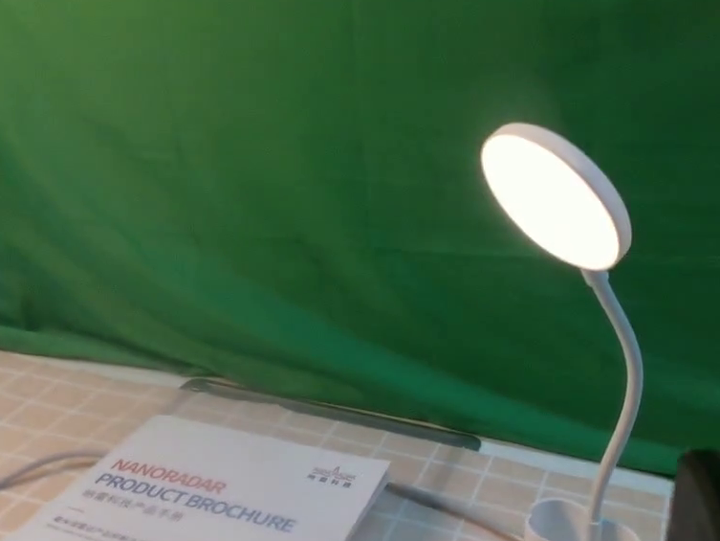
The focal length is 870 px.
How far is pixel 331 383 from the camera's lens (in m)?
0.773

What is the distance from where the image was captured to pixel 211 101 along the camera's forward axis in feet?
2.399

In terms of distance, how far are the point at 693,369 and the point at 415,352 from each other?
0.229 m

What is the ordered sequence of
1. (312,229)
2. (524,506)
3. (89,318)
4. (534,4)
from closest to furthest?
1. (534,4)
2. (524,506)
3. (312,229)
4. (89,318)

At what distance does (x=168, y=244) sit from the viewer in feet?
2.602

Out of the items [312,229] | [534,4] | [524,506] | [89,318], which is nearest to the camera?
[534,4]

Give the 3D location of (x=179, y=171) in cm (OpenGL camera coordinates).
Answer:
(-15.6, 8.5, -76.7)

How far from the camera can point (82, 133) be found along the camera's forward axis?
0.788m

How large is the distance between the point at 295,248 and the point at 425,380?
0.161 m

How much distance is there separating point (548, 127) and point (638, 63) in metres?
0.078

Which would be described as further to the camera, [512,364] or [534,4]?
[512,364]

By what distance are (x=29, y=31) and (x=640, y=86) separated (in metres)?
0.517

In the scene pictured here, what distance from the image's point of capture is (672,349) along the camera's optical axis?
26.40 inches

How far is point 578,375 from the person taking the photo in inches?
27.65

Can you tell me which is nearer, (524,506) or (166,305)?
(524,506)

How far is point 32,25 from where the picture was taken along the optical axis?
77.4 cm

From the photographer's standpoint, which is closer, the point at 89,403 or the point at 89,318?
the point at 89,403

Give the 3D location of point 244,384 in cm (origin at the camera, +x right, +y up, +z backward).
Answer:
(-10.5, -10.4, -79.7)

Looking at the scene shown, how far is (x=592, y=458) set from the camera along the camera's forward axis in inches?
28.29

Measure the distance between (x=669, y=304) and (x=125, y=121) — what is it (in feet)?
1.576

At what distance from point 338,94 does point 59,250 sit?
316 mm

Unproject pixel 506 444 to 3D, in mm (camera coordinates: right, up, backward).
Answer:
(128, -152, -749)

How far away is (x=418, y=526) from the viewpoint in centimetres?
65.9
